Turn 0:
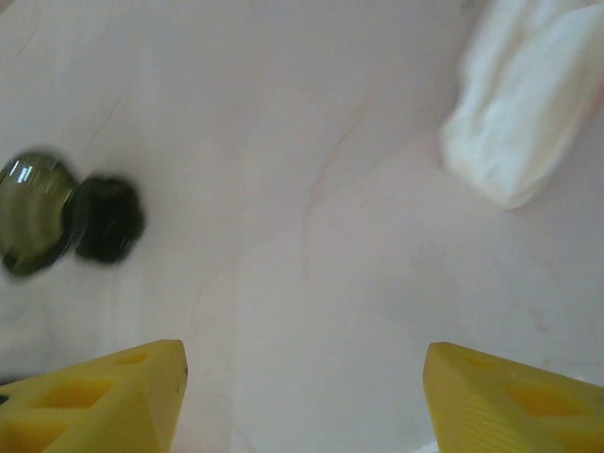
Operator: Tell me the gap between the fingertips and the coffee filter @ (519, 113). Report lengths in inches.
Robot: 7.8
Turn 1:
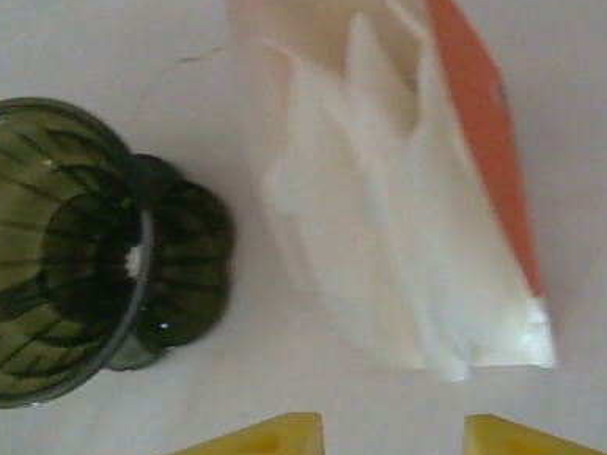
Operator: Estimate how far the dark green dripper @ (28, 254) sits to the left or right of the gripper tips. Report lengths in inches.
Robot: 5.9 left
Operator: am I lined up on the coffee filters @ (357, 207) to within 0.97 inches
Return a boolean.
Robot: true
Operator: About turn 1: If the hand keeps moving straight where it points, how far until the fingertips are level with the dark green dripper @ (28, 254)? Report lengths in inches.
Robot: 5.9
